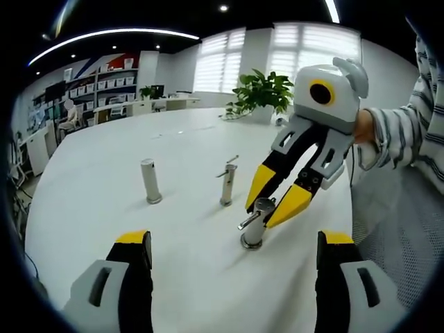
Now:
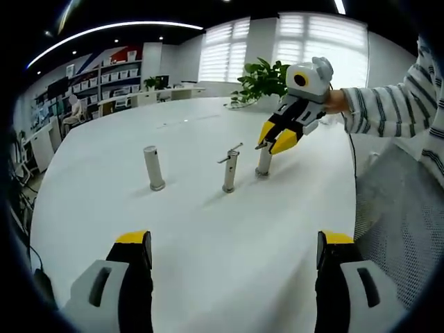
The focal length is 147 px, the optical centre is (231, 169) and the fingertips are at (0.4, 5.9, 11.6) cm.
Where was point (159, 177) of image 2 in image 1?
[156, 191]
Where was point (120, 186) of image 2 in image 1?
[116, 198]
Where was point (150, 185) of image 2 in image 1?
[147, 198]
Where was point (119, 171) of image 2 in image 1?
[115, 182]
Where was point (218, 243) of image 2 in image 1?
[218, 255]
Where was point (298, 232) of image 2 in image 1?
[297, 240]
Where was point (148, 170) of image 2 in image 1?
[145, 183]
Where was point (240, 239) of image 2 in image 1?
[239, 252]
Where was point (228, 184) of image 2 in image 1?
[226, 198]
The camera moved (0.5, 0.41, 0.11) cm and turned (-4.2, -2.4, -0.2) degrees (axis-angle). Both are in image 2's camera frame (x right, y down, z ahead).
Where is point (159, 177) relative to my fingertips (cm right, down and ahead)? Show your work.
Match in image 1: (156, 191)
Lens distortion: small
With the camera's turn undone = (156, 191) rotated by (4.2, 2.4, 0.2) degrees = (164, 180)
Disparity in x = 164 - 159 = 5 px, too small to triangulate
Depth by eye ≈ 20.0 cm
Right of the camera ≈ -10.7 cm
Down from the camera ≈ 1.3 cm
Offset = (right, down, depth) - fingertips = (-10.7, 1.3, 20.0) - (0.4, 5.9, 11.6) = (-11.1, -4.6, 8.4) cm
If I closed now, would that point be between the fingertips? no
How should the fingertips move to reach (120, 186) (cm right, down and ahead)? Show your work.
Match in image 1: (116, 198)
Lens distortion: too large to triangulate
Depth by eye ≈ 19.2 cm
Right of the camera ≈ -18.6 cm
Down from the camera ≈ 2.9 cm
Offset = (right, down, depth) - fingertips = (-18.6, 2.9, 19.2) - (0.4, 5.9, 11.6) = (-19.0, -3.0, 7.6) cm
If I closed now, would that point be between the fingertips? no
